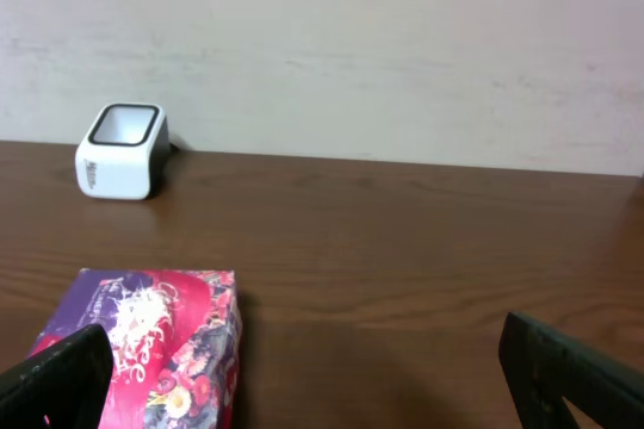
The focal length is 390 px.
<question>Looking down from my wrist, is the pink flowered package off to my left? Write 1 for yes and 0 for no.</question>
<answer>1</answer>
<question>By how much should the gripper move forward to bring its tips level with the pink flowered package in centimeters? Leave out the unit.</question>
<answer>11.8</answer>
